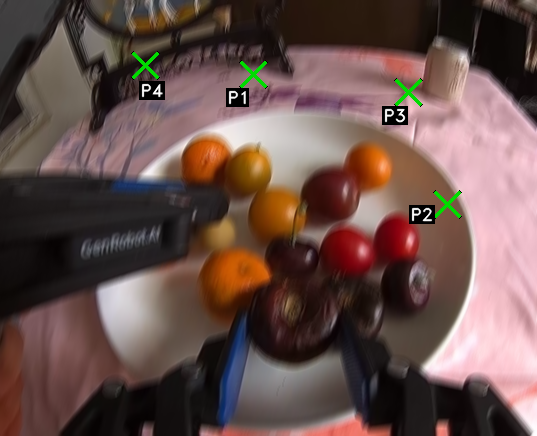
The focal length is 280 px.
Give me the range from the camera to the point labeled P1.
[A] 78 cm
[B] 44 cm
B
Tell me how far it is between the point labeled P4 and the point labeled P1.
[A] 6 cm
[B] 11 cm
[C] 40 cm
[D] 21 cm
D
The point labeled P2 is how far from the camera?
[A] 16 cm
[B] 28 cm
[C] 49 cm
A
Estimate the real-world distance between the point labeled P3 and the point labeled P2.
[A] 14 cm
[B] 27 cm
B
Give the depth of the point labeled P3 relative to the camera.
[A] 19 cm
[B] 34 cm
B
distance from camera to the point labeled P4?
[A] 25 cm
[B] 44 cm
B
